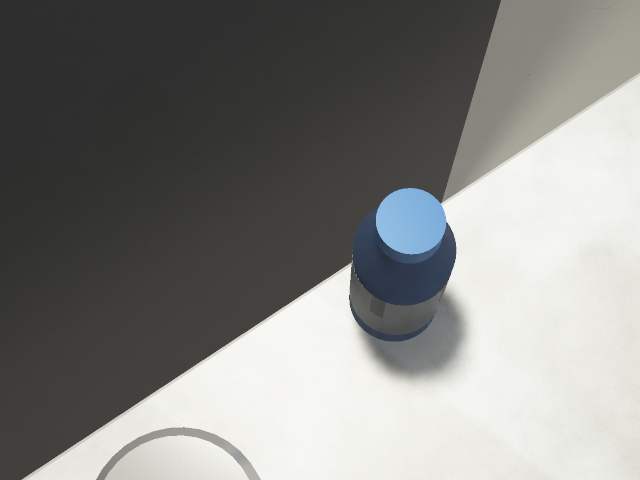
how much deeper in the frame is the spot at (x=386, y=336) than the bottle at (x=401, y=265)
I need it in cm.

8.6

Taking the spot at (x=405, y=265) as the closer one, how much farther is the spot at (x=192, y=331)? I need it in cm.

60.7

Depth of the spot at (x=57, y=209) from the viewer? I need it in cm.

66.2

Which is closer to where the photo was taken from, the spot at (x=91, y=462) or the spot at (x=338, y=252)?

spot at (x=91, y=462)

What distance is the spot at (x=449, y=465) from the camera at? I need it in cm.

53.0

